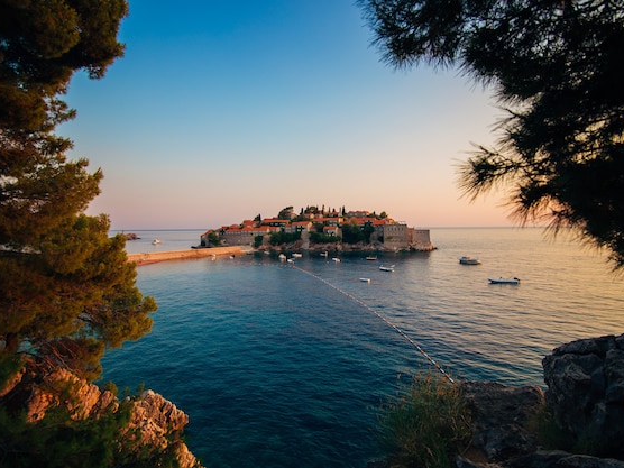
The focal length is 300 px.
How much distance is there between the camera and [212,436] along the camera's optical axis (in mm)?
10936

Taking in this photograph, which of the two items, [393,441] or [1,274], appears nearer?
[1,274]

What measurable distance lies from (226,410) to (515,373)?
564 inches

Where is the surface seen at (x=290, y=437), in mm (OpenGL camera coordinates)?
(-751, -7223, -10693)

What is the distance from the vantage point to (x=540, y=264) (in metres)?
62.7

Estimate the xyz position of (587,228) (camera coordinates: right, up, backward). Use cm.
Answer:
(334, 6, -350)

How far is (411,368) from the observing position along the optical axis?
15.6m

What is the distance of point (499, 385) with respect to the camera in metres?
10.1

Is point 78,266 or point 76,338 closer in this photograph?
point 78,266

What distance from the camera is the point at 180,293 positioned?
36610mm

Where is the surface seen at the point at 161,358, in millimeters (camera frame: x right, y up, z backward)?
(-8720, -7259, -17803)

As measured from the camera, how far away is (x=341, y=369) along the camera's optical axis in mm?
15853

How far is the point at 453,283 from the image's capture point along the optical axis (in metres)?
41.8

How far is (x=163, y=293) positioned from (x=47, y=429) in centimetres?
3565

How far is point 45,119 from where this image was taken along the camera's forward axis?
22.5 ft

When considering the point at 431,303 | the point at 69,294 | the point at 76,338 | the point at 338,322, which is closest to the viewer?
the point at 69,294

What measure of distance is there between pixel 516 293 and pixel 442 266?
83.7ft

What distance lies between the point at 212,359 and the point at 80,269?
1219 centimetres

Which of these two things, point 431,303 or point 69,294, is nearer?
point 69,294

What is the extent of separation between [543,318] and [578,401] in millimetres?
23557

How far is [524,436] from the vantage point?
733 centimetres

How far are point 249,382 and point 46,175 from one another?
1201 centimetres

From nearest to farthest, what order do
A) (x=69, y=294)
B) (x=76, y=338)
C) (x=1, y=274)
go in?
(x=1, y=274)
(x=69, y=294)
(x=76, y=338)
